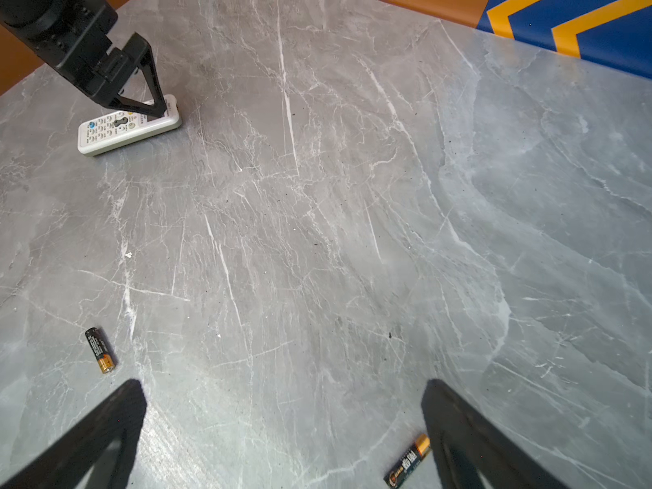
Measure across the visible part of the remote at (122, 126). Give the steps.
True size ≈ 13.2 cm
Edges: (77, 142), (177, 109)
Size in the image = √((177 - 77)² + (142 - 109)²) = 105 px
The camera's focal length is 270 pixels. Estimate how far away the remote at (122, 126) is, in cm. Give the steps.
Distance = focal length × true size / size in the image = 270 × 13.2 / 105 = 33.9 cm
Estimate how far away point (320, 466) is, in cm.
20.9
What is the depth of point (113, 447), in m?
0.079
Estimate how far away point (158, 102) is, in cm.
29.1
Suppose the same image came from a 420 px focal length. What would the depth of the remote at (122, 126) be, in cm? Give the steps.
Distance = focal length × true size / size in the image = 420 × 13.2 / 105 = 52.8 cm
